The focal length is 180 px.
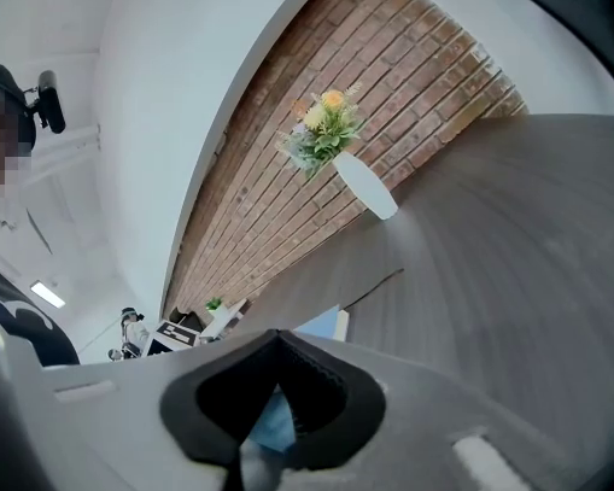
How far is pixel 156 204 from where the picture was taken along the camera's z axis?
0.94m

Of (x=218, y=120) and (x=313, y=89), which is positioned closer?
(x=313, y=89)

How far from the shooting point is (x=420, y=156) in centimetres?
51.7

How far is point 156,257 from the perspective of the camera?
1331mm

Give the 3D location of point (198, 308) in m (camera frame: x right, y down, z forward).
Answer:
(-1.257, 0.752, 1.840)

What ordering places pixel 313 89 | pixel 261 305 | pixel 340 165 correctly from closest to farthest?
pixel 340 165 < pixel 313 89 < pixel 261 305

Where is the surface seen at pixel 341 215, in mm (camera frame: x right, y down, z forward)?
(139, -118, 715)

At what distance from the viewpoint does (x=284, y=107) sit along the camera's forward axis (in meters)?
0.57

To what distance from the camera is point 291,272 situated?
825mm

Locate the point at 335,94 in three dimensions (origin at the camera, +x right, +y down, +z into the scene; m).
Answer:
(0.068, -0.305, 0.310)

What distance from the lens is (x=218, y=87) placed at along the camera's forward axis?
1.532ft

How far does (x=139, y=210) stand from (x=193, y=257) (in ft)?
1.97

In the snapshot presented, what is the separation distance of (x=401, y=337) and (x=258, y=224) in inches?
32.10

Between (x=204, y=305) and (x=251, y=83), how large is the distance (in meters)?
1.97

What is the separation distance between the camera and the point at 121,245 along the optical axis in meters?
1.73

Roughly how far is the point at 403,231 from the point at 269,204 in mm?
603

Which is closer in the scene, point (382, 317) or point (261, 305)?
point (382, 317)

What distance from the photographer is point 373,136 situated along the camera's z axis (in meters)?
0.54

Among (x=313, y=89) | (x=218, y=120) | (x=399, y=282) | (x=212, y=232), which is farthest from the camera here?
(x=212, y=232)

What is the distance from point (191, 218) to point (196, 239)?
0.17 meters

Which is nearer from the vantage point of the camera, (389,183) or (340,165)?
(340,165)

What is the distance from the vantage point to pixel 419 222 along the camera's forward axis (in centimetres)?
32.8

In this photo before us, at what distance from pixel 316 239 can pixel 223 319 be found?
0.93 metres
